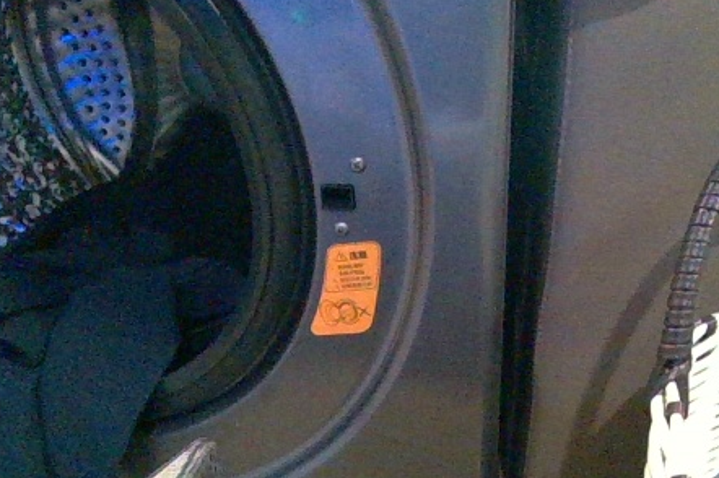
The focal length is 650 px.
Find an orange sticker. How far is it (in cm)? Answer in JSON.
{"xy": [348, 286], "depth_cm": 37.2}
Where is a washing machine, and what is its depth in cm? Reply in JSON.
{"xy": [70, 34], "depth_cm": 75.7}
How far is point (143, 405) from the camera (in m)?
0.431
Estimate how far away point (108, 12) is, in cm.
74.0
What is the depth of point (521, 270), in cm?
39.2
